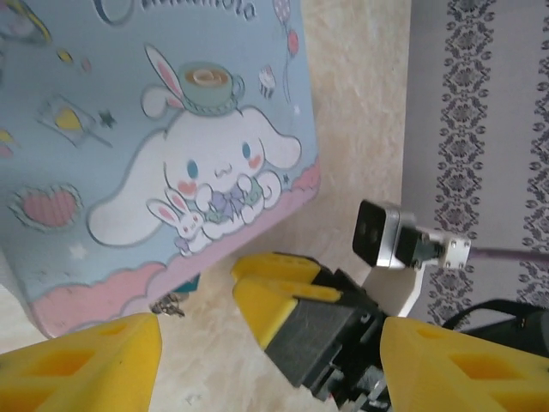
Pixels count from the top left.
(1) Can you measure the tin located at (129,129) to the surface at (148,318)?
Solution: Approximately 7.0cm.
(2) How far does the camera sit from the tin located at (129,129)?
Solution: 12.2cm, roughly.
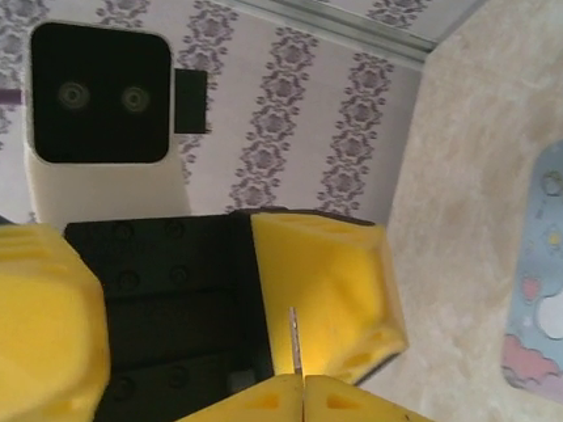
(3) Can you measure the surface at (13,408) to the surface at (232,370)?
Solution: Approximately 9.2cm.
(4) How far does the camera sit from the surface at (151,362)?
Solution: 15.8cm, roughly.
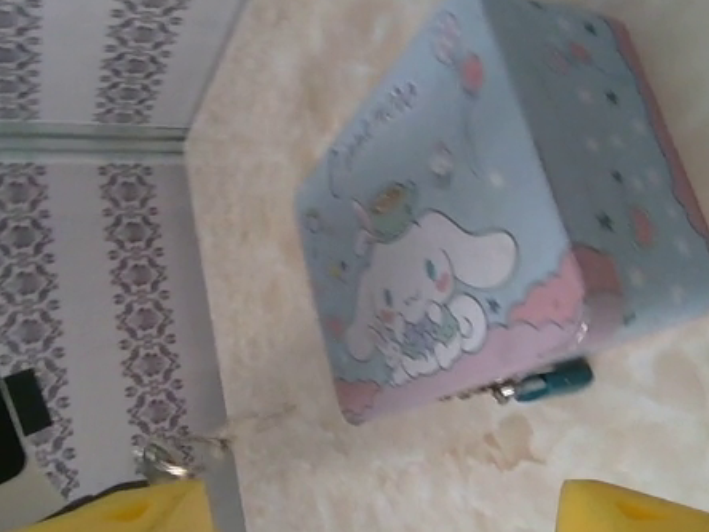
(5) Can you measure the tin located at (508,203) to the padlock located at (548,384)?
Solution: Approximately 9.6cm.
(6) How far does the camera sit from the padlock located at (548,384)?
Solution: 25.6cm, roughly.
